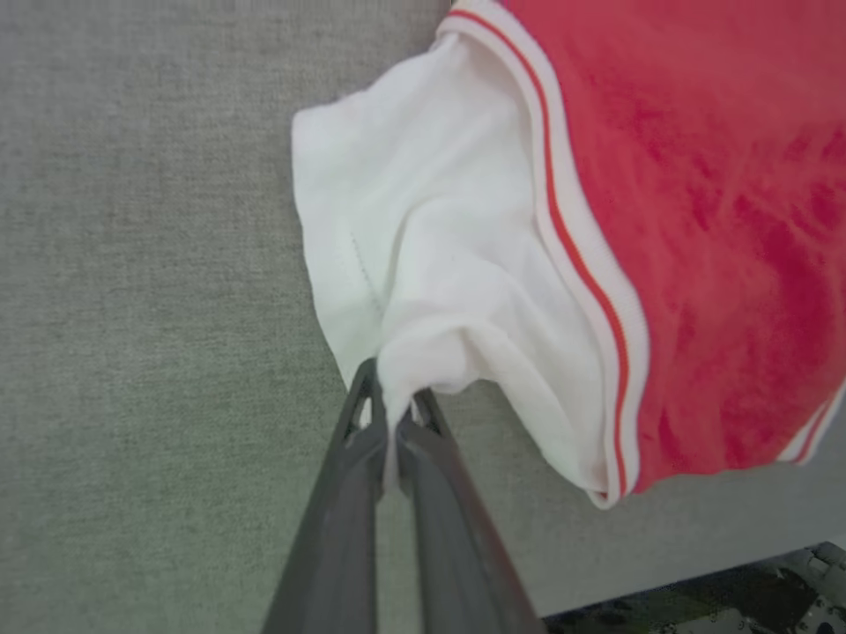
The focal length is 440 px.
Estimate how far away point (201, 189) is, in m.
0.117
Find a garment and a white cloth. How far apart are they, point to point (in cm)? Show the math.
Garment: at (627, 196), depth ≈ 12.9 cm
White cloth: at (451, 168), depth ≈ 12.0 cm
Gap in the image plane ≈ 5.4 cm
Depth gap = 12.9 − 12.0 = 0.9 cm
Straight-line distance = √(gap in the image plane² + depth gap²) = √(5.4² + 0.9²) = 5.5 cm
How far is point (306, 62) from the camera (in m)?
0.124
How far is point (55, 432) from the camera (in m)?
0.109
